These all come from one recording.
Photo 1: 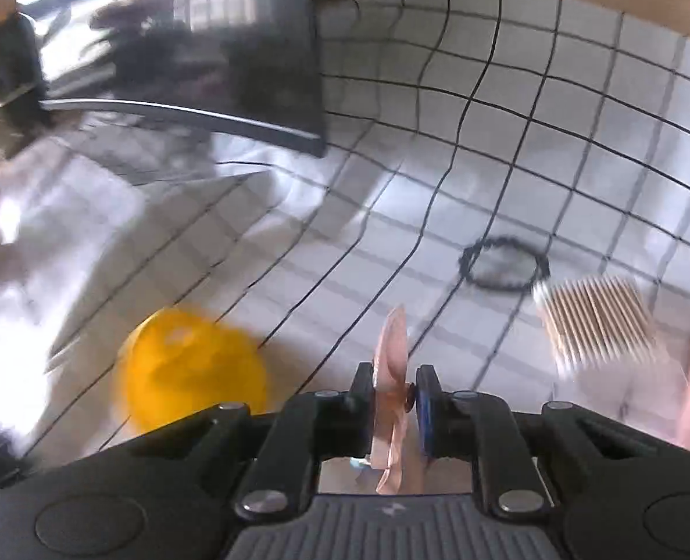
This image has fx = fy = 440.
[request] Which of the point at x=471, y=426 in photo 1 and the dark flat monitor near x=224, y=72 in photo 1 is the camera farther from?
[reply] The dark flat monitor near x=224, y=72 in photo 1.
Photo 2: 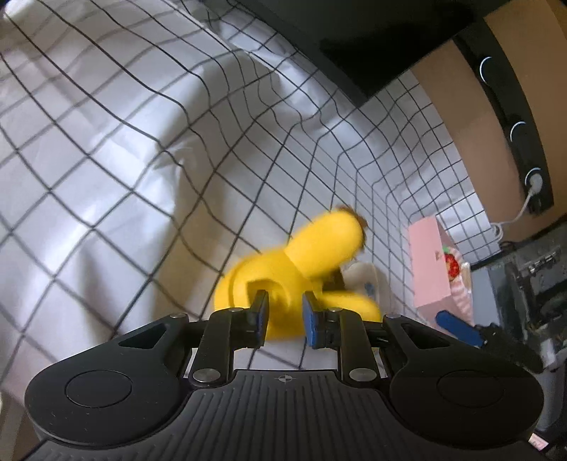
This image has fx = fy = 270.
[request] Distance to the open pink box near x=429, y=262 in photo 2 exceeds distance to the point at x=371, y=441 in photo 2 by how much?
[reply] Approx. 39.7 cm.
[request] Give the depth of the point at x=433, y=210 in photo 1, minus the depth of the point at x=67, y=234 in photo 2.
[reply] 20.9 cm.
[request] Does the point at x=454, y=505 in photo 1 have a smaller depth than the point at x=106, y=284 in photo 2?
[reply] Yes.
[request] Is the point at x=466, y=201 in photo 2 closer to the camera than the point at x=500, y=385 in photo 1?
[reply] No.
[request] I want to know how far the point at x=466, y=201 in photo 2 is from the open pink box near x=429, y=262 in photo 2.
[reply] Approx. 21.9 cm.
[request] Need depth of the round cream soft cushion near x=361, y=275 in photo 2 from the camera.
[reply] Approx. 24.9 cm.
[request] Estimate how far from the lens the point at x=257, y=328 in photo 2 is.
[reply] Approx. 9.4 cm.
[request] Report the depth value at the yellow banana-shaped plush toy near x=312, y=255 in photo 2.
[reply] Approx. 14.1 cm.
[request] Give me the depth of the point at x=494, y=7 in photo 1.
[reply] Approx. 27.8 cm.
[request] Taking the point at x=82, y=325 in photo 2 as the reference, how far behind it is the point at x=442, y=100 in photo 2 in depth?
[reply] Approx. 30.2 cm.
